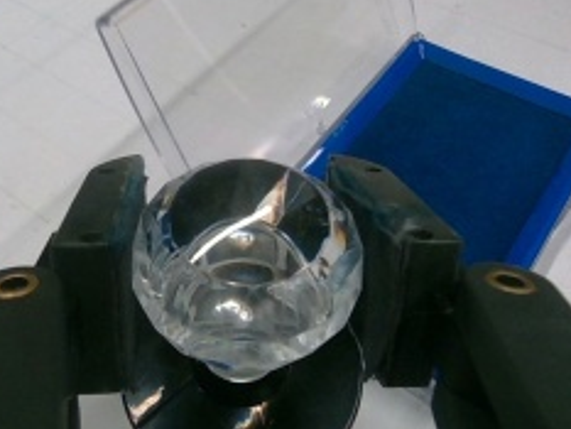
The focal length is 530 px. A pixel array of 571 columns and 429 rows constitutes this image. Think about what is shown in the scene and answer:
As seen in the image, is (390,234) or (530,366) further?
(390,234)

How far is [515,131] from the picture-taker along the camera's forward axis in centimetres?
21.8

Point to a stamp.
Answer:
(246, 268)

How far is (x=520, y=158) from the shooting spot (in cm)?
21.0

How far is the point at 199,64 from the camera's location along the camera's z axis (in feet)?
0.53

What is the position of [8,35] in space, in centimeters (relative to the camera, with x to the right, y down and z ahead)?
(-14.6, -9.5, 26.7)

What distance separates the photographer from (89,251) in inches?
2.99

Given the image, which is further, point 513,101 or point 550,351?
point 513,101

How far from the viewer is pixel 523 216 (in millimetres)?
194

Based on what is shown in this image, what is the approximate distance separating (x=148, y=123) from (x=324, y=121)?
0.10 meters

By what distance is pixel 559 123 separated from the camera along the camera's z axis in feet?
0.72

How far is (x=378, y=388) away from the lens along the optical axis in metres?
0.17

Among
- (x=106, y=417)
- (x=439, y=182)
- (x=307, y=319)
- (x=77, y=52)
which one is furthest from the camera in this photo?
(x=77, y=52)

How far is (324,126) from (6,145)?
0.459 ft

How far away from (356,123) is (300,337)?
143 mm

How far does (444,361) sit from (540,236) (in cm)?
12.0

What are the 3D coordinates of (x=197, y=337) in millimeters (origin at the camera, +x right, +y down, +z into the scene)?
(-14, 20, 83)

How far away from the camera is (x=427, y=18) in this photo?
0.28 m
